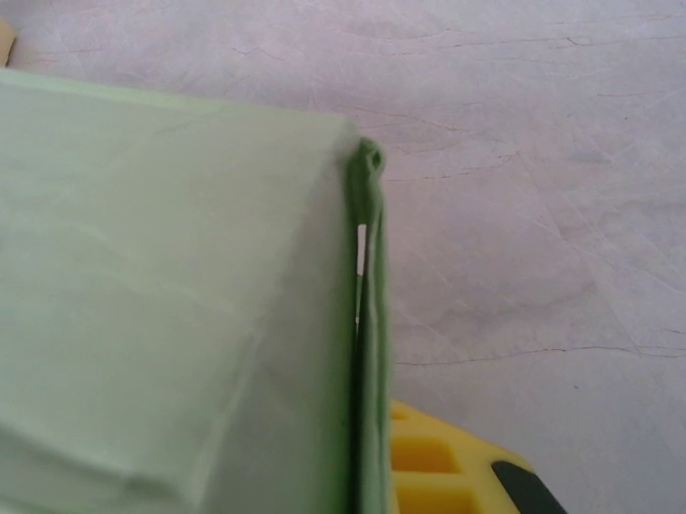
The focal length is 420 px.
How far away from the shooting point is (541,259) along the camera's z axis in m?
0.154

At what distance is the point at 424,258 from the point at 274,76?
0.123 m

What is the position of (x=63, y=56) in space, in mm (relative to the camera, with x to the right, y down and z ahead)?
(-165, -121, 250)

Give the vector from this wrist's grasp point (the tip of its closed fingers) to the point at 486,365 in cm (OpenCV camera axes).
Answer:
(5.0, 0.2, 5.2)

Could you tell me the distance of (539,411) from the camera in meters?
0.137

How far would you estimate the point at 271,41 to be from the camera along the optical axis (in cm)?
22.1

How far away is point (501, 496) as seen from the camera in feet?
0.179

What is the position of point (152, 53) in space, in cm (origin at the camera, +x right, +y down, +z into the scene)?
(-10.5, -11.6, 23.6)

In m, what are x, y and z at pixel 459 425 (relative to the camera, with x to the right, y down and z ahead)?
(0.040, 0.056, 0.140)

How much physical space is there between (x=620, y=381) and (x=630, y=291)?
0.032m

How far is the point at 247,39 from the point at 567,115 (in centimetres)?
16.4

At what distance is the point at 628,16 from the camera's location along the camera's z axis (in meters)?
0.185

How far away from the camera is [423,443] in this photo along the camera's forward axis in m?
0.070

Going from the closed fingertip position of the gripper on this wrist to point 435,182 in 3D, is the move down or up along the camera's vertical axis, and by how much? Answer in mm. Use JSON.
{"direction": "up", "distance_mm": 66}

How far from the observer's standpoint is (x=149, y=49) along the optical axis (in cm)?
23.8

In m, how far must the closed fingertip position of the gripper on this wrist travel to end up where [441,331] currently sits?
0.070

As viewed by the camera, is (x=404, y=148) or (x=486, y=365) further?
(x=404, y=148)

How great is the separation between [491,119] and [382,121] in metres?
0.047

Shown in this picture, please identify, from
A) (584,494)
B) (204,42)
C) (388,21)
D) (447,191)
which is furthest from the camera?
(204,42)

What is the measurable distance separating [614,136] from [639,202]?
3.0 cm

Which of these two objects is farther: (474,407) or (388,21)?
(388,21)

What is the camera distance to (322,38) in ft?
0.707

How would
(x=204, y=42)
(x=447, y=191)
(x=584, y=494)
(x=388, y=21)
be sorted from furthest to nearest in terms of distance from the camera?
(x=204, y=42) → (x=388, y=21) → (x=447, y=191) → (x=584, y=494)

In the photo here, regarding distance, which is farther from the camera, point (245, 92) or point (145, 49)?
point (145, 49)

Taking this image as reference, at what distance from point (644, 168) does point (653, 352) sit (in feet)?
0.231

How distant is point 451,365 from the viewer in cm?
14.7

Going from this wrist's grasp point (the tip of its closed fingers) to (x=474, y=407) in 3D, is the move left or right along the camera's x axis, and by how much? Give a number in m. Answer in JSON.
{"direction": "right", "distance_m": 0.044}
